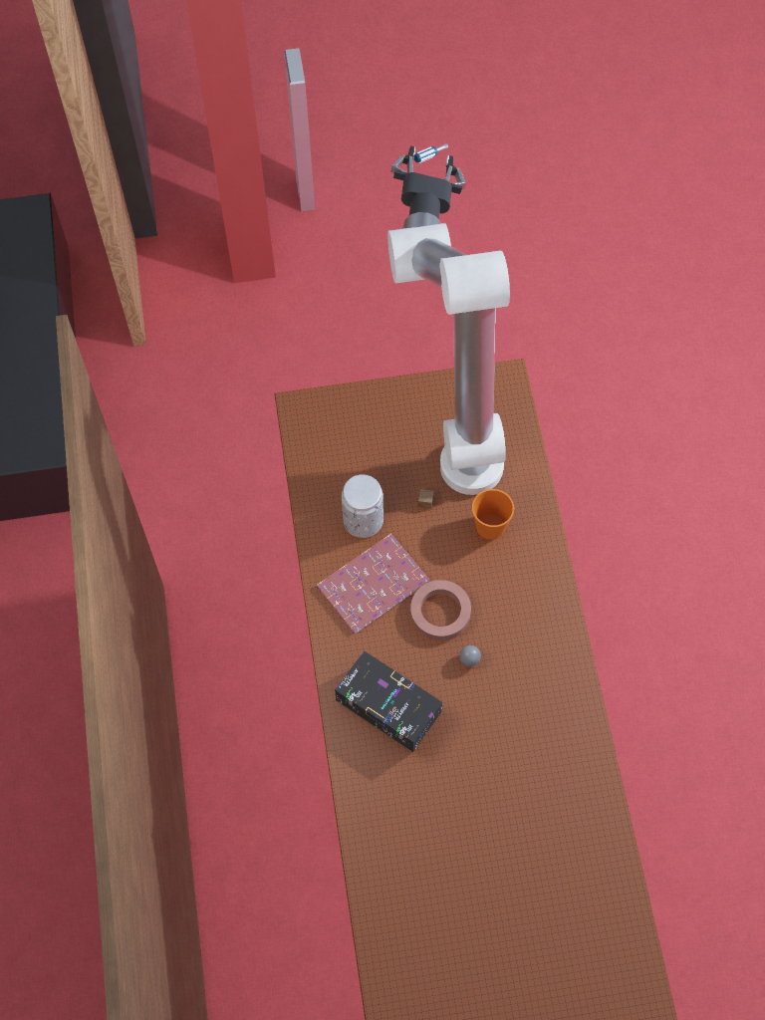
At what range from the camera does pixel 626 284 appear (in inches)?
167.61

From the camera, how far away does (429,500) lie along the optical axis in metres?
2.917

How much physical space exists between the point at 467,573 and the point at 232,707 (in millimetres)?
1064

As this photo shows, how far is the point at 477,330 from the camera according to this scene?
2.606m

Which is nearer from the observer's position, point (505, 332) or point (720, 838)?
point (720, 838)

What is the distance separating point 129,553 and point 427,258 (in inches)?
38.71

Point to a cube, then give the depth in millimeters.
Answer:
(425,498), 2918 millimeters

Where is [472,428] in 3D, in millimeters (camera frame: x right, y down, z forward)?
(169, -152, 2798)

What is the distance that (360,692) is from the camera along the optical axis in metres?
2.712

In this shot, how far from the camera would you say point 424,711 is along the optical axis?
2.695 metres

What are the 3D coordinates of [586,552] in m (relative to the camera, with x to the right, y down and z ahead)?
(0.530, 0.110, 3.896)

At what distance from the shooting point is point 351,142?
4.485m

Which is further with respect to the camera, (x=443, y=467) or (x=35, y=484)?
(x=35, y=484)

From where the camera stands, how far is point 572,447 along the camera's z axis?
403.0 cm

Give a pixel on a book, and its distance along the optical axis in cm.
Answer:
[373,583], 285.8 cm

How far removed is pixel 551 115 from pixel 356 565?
217.6cm

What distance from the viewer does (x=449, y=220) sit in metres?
4.359

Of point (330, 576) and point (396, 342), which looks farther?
point (396, 342)

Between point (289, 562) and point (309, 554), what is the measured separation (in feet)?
3.275
